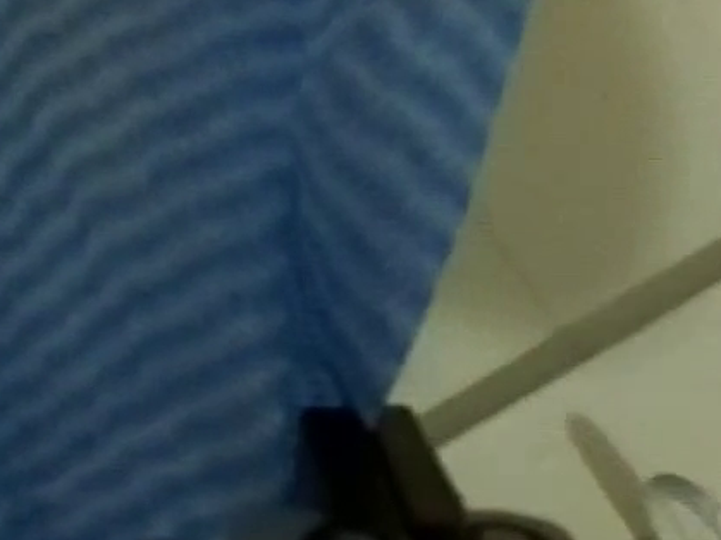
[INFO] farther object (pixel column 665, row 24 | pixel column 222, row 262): pixel column 665, row 24
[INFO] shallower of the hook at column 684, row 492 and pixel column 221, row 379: pixel column 221, row 379
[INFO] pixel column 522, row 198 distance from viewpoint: 371mm
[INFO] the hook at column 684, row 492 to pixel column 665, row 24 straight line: 139mm
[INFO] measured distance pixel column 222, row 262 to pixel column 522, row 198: 215mm
